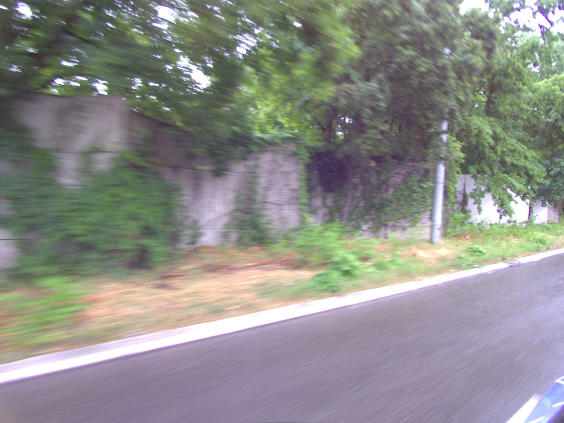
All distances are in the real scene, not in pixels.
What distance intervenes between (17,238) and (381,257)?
23.9ft

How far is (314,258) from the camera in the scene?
7491 mm

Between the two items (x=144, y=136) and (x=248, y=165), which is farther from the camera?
(x=248, y=165)

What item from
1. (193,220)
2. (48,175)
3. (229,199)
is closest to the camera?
(48,175)

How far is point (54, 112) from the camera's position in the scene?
6317 mm

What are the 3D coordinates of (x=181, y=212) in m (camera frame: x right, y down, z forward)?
(-2.52, 0.03, 8.77)

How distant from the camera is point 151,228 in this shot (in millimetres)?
6802

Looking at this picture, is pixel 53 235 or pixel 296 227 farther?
pixel 296 227

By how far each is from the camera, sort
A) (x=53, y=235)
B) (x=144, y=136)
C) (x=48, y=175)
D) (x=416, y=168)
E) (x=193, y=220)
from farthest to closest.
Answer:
1. (x=416, y=168)
2. (x=193, y=220)
3. (x=144, y=136)
4. (x=48, y=175)
5. (x=53, y=235)

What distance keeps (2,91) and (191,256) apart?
4.43 meters

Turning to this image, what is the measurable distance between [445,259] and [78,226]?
8250 millimetres

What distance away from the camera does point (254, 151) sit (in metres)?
9.77

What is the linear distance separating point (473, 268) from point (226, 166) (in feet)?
21.7

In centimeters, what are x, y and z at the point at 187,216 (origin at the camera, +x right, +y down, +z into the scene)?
(-239, 11, 889)

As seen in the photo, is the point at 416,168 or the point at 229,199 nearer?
the point at 229,199

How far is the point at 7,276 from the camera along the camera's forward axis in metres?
5.80

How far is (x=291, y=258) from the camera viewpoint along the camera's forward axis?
763cm

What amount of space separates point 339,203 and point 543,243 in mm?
7944

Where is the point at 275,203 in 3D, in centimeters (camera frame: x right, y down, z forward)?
(-19, -22, 979)

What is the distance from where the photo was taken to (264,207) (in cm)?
981

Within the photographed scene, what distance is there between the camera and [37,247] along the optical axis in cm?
561

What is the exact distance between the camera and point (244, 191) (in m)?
9.70

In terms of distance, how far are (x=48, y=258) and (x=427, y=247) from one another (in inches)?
383
